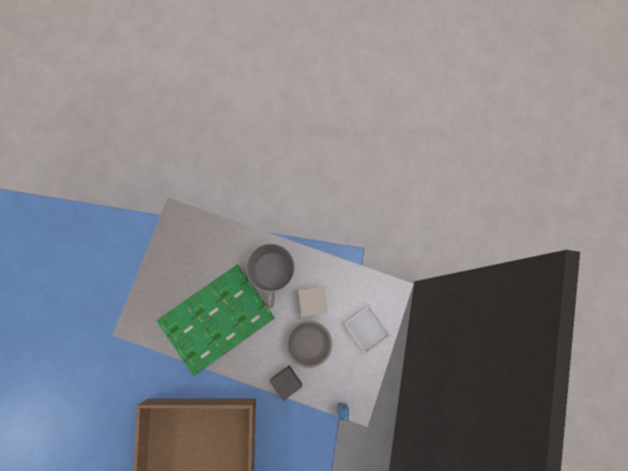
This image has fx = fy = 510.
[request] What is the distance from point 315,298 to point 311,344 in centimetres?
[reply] approx. 9.4 cm
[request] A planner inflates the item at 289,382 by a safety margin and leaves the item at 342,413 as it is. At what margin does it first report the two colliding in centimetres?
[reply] approx. 7.4 cm
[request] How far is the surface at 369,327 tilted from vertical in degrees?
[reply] approx. 90 degrees
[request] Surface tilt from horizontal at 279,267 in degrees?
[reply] approx. 0 degrees
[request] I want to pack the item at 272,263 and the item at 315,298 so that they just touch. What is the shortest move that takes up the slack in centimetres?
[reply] approx. 2.0 cm
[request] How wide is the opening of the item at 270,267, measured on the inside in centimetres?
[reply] approx. 8.2 cm
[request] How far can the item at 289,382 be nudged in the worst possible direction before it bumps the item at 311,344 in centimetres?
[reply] approx. 1.1 cm
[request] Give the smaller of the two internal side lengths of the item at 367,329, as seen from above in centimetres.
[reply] approx. 5.2 cm
